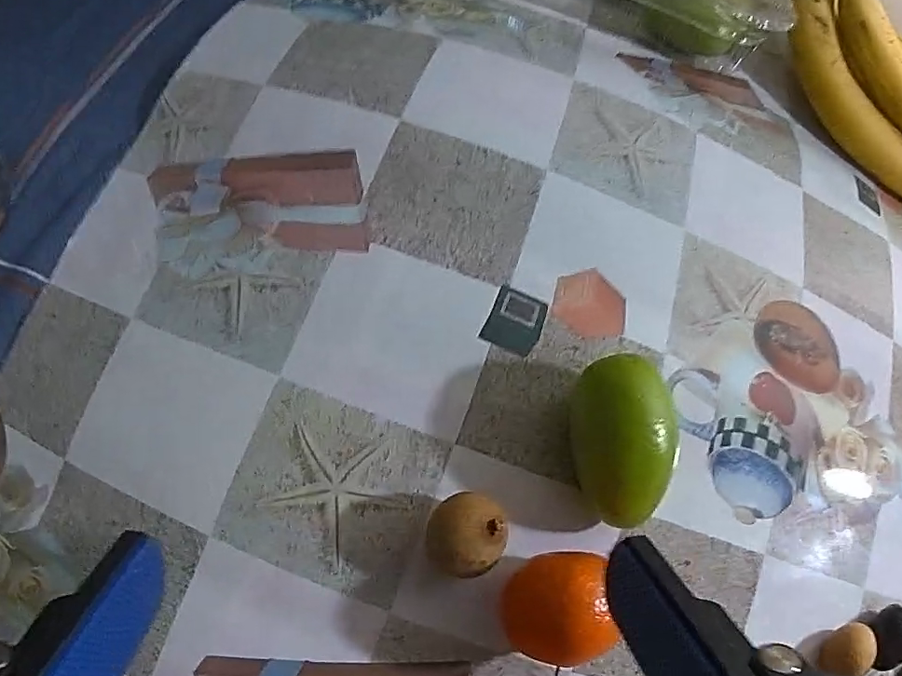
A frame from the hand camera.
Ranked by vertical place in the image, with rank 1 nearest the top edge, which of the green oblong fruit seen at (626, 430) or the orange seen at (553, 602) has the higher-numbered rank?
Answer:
The orange.
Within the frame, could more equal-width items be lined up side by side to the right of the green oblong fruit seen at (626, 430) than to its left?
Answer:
No.
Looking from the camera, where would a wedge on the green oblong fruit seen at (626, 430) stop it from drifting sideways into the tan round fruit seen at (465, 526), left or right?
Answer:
Left.
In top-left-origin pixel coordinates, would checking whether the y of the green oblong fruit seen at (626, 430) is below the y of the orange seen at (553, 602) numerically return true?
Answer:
Yes.
